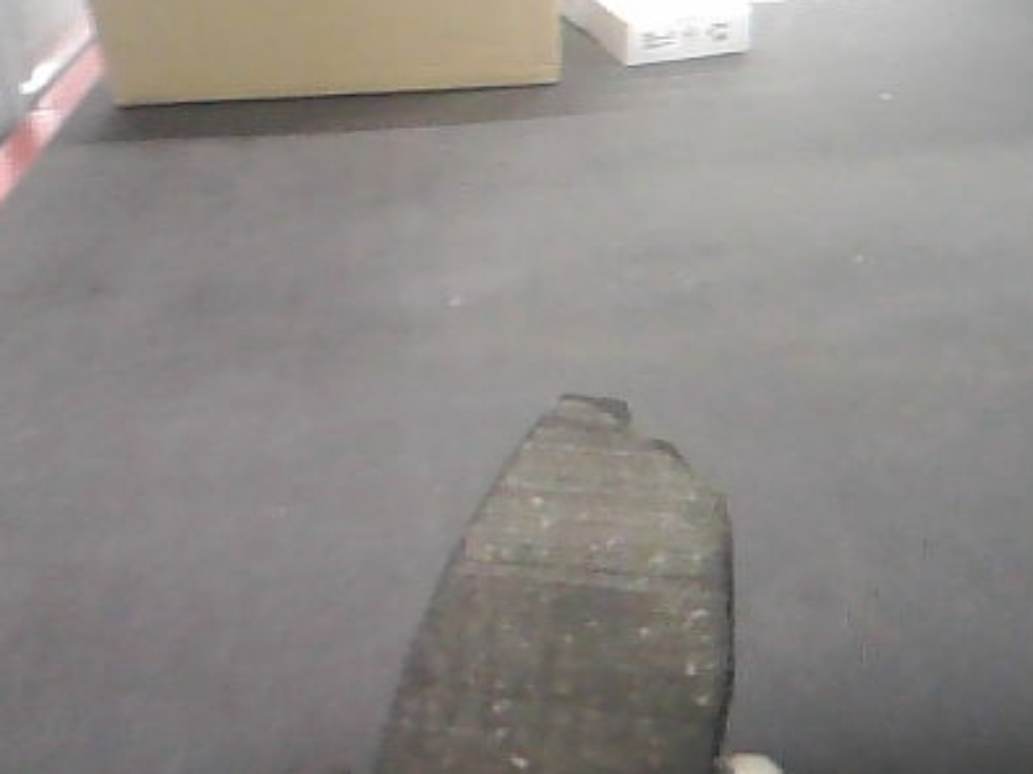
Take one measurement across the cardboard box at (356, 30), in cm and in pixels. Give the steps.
Actual size: about 43.6 cm
Edges: (98, 30), (558, 30)
Size in pixels = 558 - 98 = 460 px
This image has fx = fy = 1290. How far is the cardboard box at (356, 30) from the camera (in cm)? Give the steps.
Distance = focal length * actual size / size in pixels = 1290 * 43.6 / 460 = 122.3 cm
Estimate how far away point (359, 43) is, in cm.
126.0
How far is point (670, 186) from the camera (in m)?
1.01
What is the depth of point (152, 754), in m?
0.48
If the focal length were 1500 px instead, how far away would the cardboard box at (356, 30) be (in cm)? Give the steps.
Distance = focal length * actual size / size in pixels = 1500 * 43.6 / 460 = 142.2 cm
